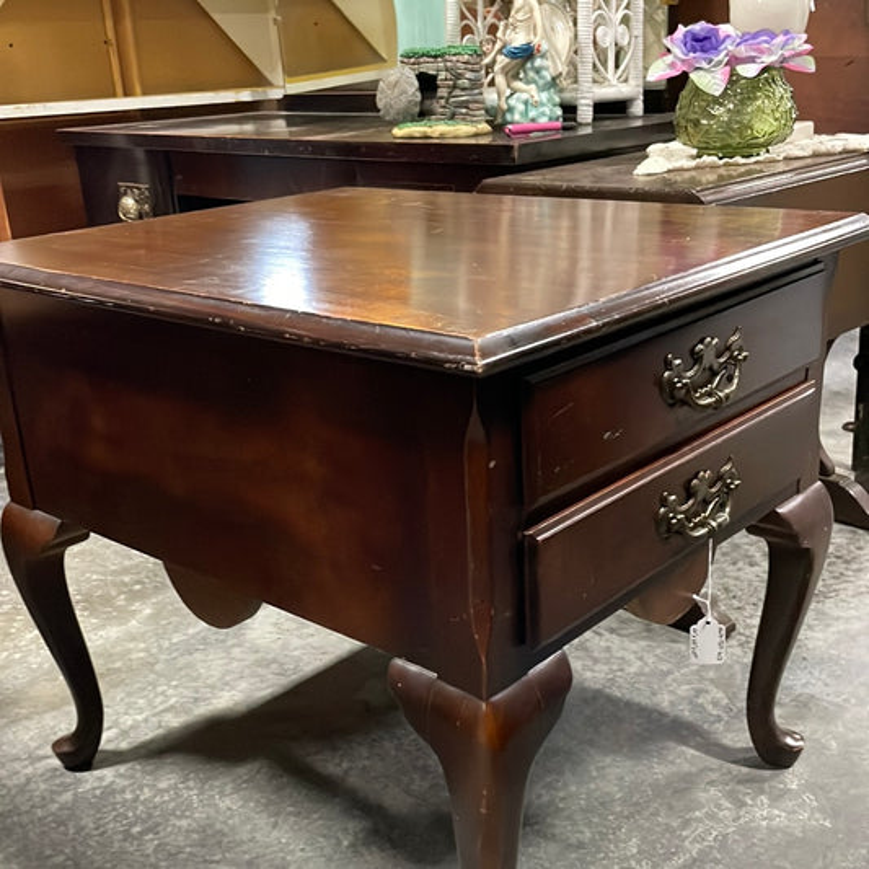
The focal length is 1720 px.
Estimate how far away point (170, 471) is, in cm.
171.3
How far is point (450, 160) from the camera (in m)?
2.366
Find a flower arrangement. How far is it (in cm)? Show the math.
Location: (729, 54)
Opposite edges: (651, 64), (811, 49)
Size in the image = sqrt((811 - 651)^2 + (64 - 49)^2) = 161 px
Real size: about 20.5 cm
Distance = focal length * real size / size in the image = 1720 * 20.5 / 161 = 219.0 cm
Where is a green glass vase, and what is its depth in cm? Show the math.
Location: (737, 114)
Opposite edges: (675, 127), (794, 105)
Size in the image = sqrt((794 - 675)^2 + (127 - 105)^2) = 121 px
Real size: about 15.7 cm
Distance = focal length * real size / size in the image = 1720 * 15.7 / 121 = 223.2 cm
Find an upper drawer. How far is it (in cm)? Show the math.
Location: (656, 408)
Opposite edges: (525, 460), (822, 310)
Size in the image = sqrt((822 - 525)^2 + (460 - 310)^2) = 333 px
Real size: about 30.9 cm
Distance = focal length * real size / size in the image = 1720 * 30.9 / 333 = 159.6 cm
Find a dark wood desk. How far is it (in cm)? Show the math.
Location: (310, 155)
Opposite edges: (80, 165), (667, 136)
Size in the image = sqrt((667 - 80)^2 + (165 - 136)^2) = 588 px
Real size: about 92.1 cm
Distance = focal length * real size / size in the image = 1720 * 92.1 / 588 = 269.4 cm
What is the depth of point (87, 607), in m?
2.488
